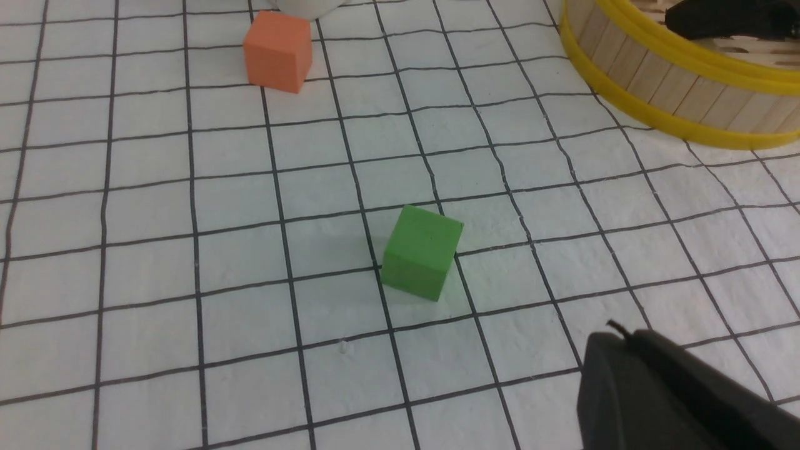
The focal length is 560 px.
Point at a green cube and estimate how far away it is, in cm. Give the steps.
Position in the image: (426, 235)
Opposite edges: (406, 292), (433, 213)
Size in the image = sqrt((433 - 406)^2 + (292 - 213)^2) = 83 px
True size ≈ 4.6 cm
Distance = focal length * true size / size in the image = 560 * 4.6 / 83 = 31.0 cm
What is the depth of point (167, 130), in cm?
35.9
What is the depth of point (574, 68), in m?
0.43
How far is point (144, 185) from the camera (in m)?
0.33
